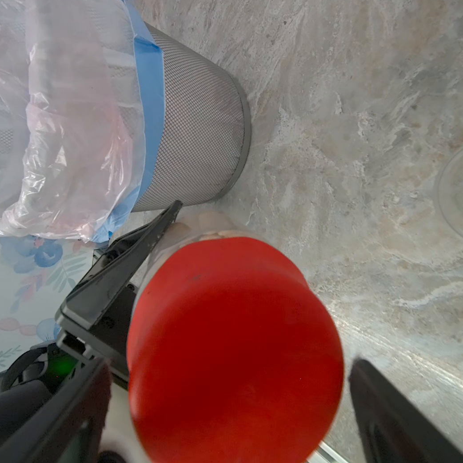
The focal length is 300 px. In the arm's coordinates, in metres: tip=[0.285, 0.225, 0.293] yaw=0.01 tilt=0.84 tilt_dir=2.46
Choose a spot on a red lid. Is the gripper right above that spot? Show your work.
Red lid: pixel (236, 362)
Where the gripper would land: (235, 374)
Error right in the image ≈ 0.010 m
Error up in the image ≈ 0.010 m
Image right, in the arm's axes = (cos(yaw), sin(yaw)) = (cos(0.01), sin(0.01)) = (1.000, 0.010)
Image up, in the arm's axes = (-sin(yaw), cos(yaw)) = (-0.010, 1.000)
Move = error right · image right + error up · image up = 0.010 · (1.000, 0.010) + 0.010 · (-0.010, 1.000) = (0.010, 0.010) m
Target = tip + move = (0.285, 0.225) + (0.010, 0.010) = (0.295, 0.235) m
Distance to move = √(0.010² + 0.010²) = 0.014 m
Lined up (within 0.02 m)? 0.014 < 0.02, so yes
